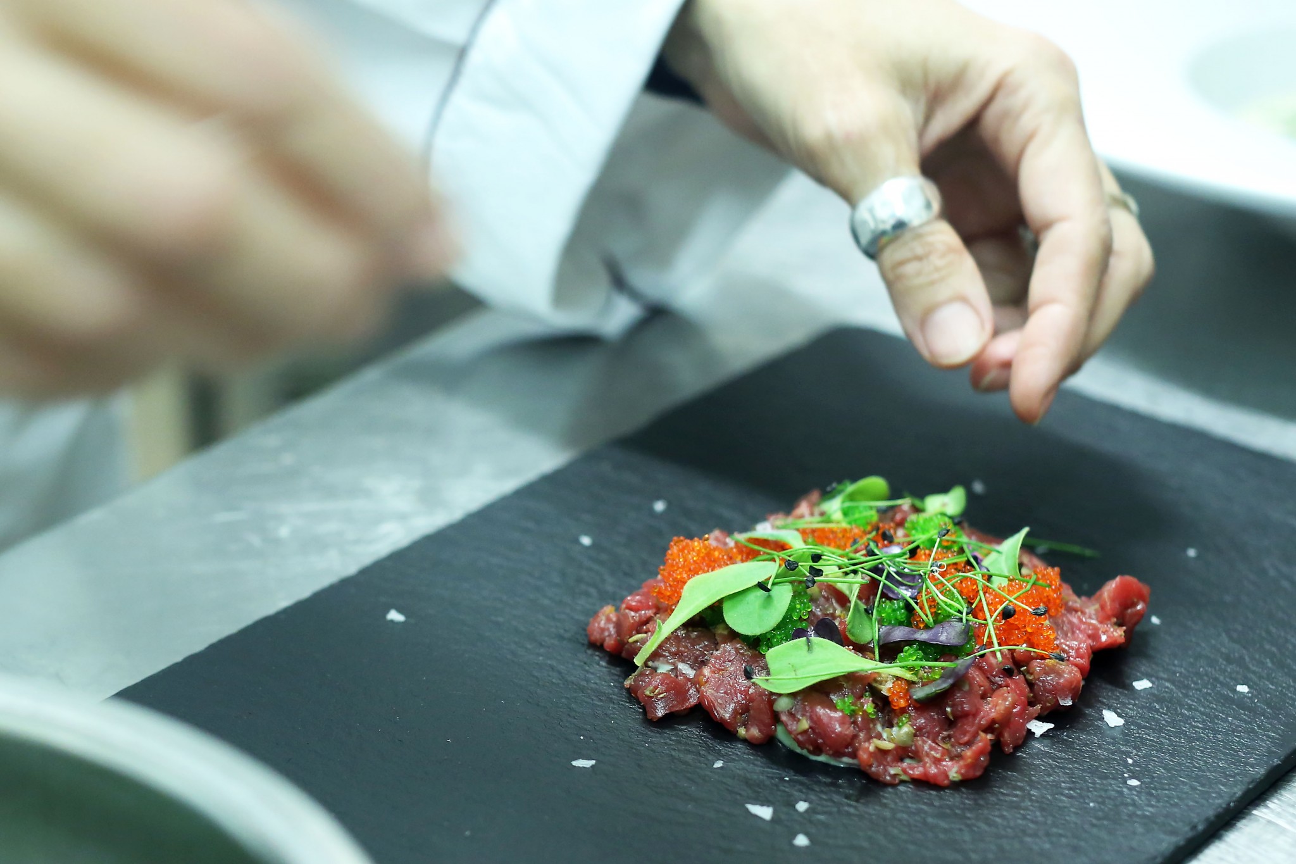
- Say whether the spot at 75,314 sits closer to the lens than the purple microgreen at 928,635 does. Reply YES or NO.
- YES
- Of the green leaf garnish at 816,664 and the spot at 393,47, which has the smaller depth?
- The green leaf garnish at 816,664
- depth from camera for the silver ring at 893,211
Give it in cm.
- 50.8 cm
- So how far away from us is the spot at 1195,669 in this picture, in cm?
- 47.6 cm
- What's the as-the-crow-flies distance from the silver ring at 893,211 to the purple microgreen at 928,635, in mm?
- 116 mm
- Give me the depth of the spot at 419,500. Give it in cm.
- 55.9 cm
